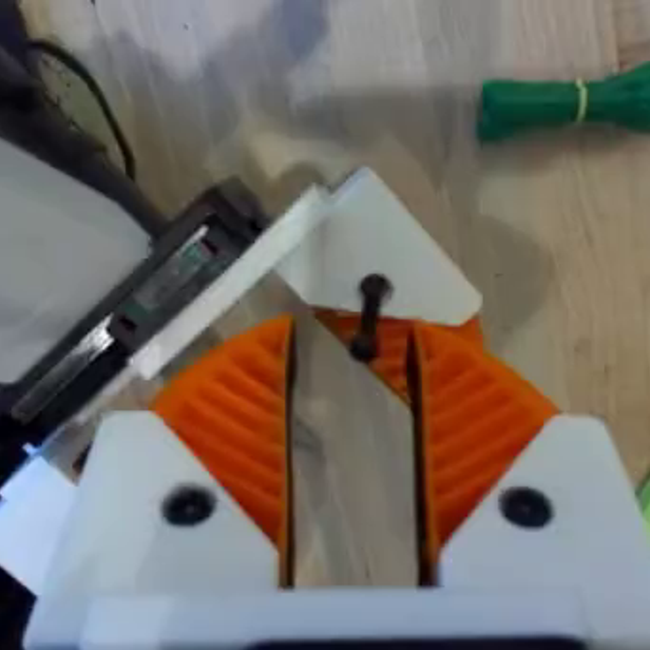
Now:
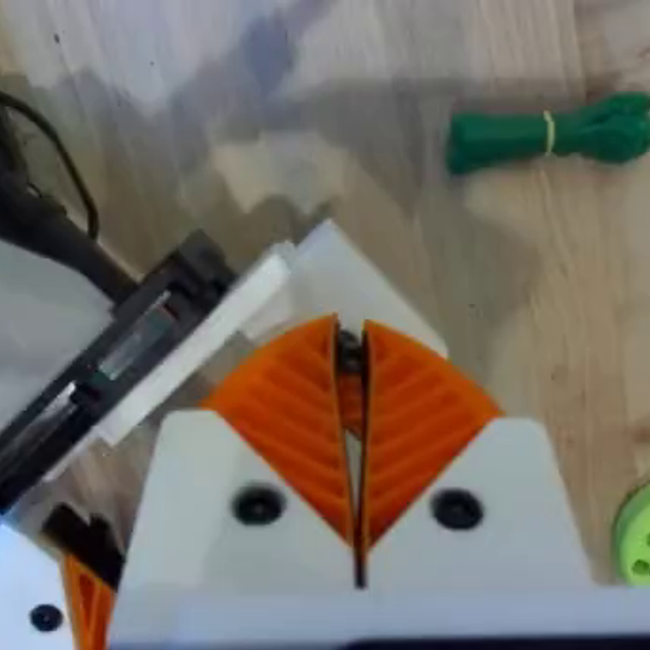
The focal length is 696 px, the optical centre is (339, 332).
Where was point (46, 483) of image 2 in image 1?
[77, 423]
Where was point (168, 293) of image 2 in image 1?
[205, 228]
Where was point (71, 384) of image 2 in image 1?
[107, 317]
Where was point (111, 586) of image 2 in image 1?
hidden
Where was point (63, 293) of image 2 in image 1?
[109, 219]
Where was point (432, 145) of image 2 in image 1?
[462, 112]
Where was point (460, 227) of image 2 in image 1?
[488, 196]
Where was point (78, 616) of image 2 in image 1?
hidden
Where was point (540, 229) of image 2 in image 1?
[569, 199]
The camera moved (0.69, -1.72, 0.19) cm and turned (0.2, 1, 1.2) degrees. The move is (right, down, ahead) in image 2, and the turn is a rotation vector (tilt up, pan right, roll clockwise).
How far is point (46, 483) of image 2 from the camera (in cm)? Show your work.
Same point in image 1: (77, 423)
Lens distortion: small
With the camera's turn undone = (77, 423) rotated by (-0.2, -1, -1.2) degrees = (65, 432)
Shift in y = 432 - 483 = -51 px
Pixels from centre = 432 - 332 = 100 px
Depth = (focal length * move down - pixels from centre * move ahead) / shift = (696 * (-1.72) - 100 * 0.19) / (-51) = (-1197.12 - 19) / (-51) = -1216.12 / (-51) = 23.8 cm
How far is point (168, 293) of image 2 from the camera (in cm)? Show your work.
Same point in image 1: (205, 228)
Lens distortion: small
With the camera's turn undone = (205, 228) rotated by (-0.2, -1, -1.2) degrees = (190, 233)
Shift in y = 233 - 293 = -60 px
Pixels from centre = 233 - 332 = -99 px
Depth = (focal length * move down - pixels from centre * move ahead) / shift = (696 * (-1.72) - (-99) * 0.19) / (-60) = (-1197.12 - (-18.81)) / (-60) = -1178.31 / (-60) = 19.6 cm
